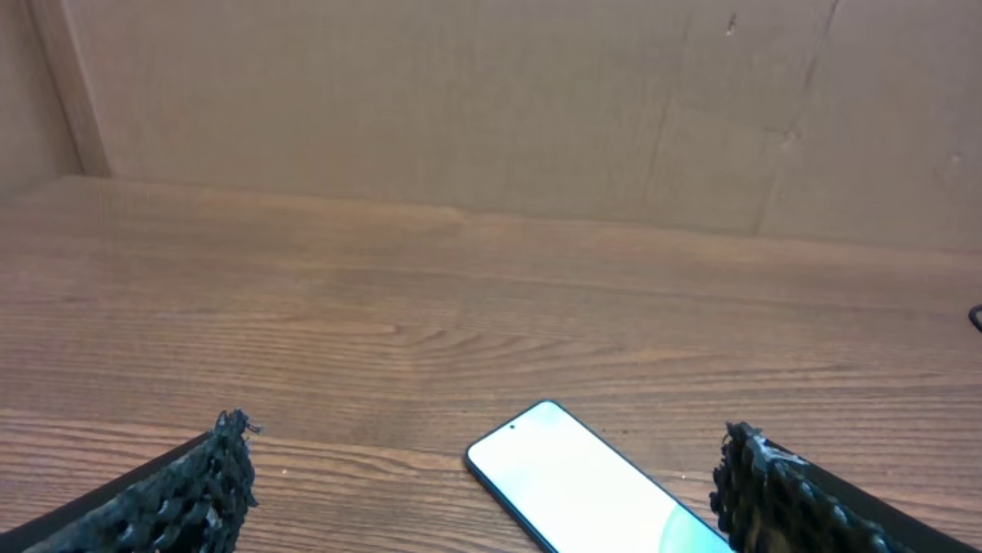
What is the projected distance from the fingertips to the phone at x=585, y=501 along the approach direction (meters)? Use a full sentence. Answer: Along the gripper's pointing direction, the phone at x=585, y=501 lies ahead of the fingertips by 0.121 meters.
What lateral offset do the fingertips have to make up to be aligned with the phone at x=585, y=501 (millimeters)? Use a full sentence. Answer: The arm's lateral step to align the jaws with the phone at x=585, y=501 is 52 millimeters right.
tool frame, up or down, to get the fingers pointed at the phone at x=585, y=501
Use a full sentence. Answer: For pointing at the phone at x=585, y=501, the required vertical shift in the gripper's own frame is down.
